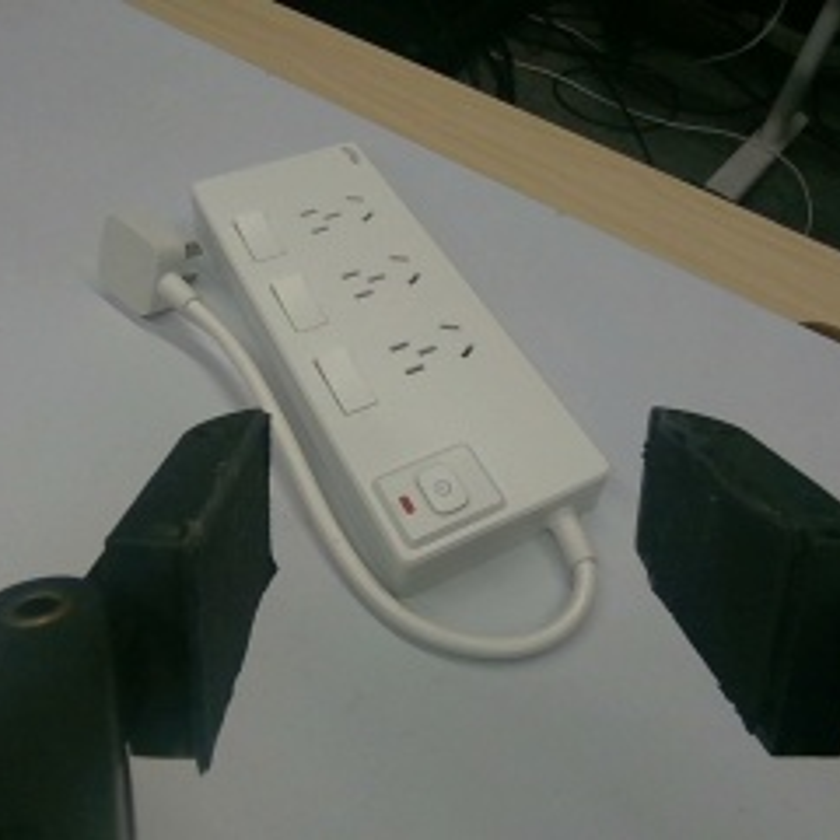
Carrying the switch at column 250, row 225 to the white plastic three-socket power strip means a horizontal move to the right in the frame.
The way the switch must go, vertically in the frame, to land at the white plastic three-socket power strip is down.
